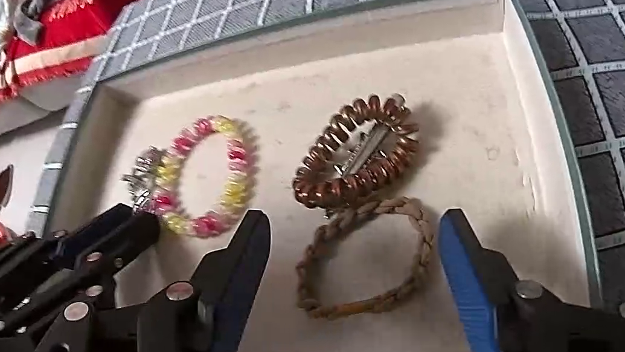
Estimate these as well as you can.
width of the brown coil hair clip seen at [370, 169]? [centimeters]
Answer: 3.9
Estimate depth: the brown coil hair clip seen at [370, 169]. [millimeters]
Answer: 156
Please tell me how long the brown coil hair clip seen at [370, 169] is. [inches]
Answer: 2.4
